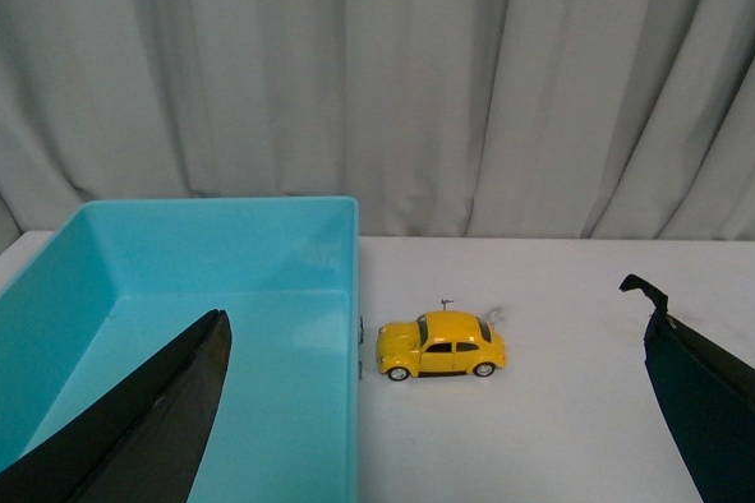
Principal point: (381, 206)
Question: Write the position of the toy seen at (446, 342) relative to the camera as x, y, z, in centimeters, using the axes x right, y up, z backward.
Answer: (5.0, -10.6, -39.5)

